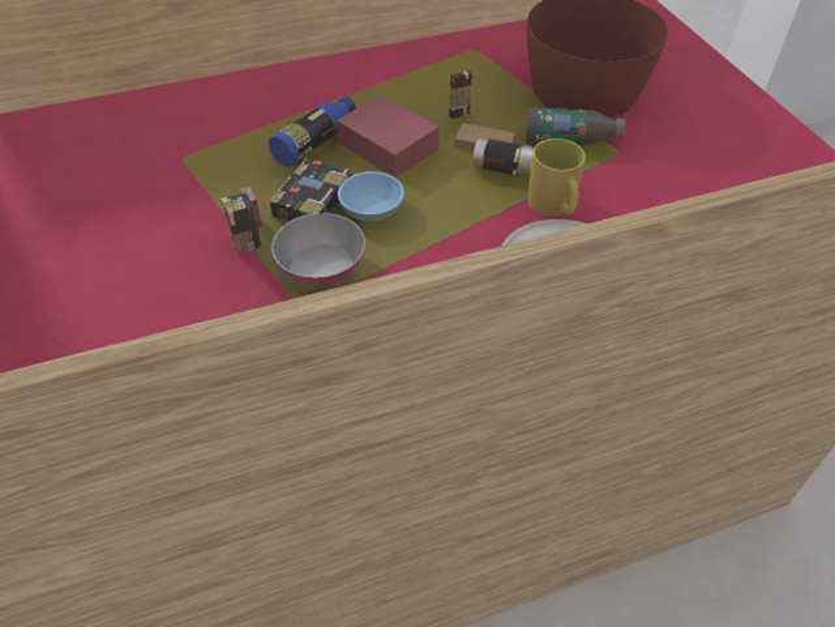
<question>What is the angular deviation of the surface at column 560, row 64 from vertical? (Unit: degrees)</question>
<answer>Approx. 7°.</answer>
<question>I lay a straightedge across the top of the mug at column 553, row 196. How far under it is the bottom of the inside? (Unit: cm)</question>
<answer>Approx. 8 cm.</answer>
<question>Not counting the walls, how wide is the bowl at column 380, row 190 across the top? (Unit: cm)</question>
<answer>Approx. 9 cm.</answer>
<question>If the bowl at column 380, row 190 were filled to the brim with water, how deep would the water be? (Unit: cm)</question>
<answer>Approx. 3 cm.</answer>
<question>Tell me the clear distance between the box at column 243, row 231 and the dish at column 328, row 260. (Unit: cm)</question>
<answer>Approx. 3 cm.</answer>
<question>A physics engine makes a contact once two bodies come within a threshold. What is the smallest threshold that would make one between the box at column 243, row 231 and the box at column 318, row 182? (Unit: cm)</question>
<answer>Approx. 4 cm.</answer>
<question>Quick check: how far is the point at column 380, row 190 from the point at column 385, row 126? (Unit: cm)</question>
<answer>Approx. 12 cm.</answer>
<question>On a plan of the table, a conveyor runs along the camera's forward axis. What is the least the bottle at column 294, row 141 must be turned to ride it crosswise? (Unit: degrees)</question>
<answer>Approx. 53°.</answer>
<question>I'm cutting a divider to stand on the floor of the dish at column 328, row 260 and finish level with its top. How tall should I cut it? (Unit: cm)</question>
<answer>Approx. 4 cm.</answer>
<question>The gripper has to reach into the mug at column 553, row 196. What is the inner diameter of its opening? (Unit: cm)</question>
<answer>Approx. 7 cm.</answer>
